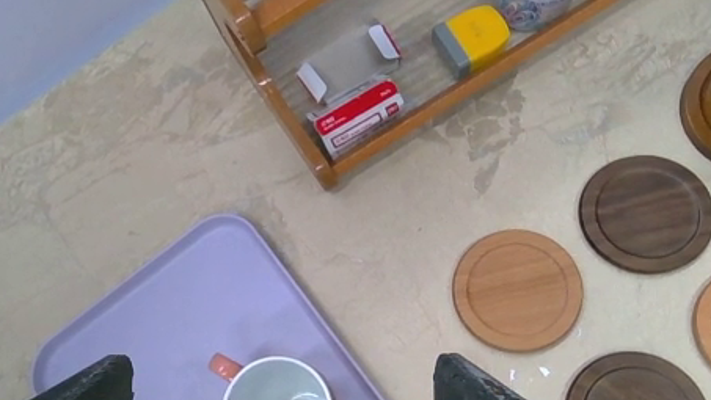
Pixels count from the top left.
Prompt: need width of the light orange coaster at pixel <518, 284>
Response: 0.088 metres or so.

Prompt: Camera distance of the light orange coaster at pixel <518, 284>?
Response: I'd say 0.439 metres.

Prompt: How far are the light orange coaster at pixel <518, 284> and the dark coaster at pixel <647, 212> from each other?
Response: Roughly 0.106 metres in a straight line.

